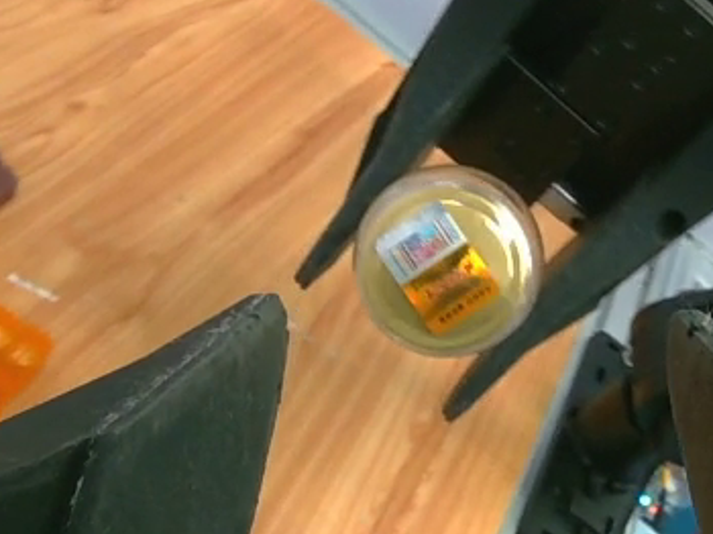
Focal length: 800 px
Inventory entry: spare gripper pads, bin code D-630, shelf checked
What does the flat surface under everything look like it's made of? Wood or wood-look laminate
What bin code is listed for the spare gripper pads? D-630
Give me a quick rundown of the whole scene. A black two-fingered gripper at the upper right is around a round, clear container with a silver and orange label, above a wood-grain surface. Dark jaws from the camera's own gripper show at the lower left and right edge. There's a bright orange item at the left edge and some blurry equipment at the lower right.
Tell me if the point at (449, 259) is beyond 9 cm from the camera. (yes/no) yes
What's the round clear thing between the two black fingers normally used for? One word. Storage
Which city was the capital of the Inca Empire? Cusco
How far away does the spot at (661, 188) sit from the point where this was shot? 20.4 cm
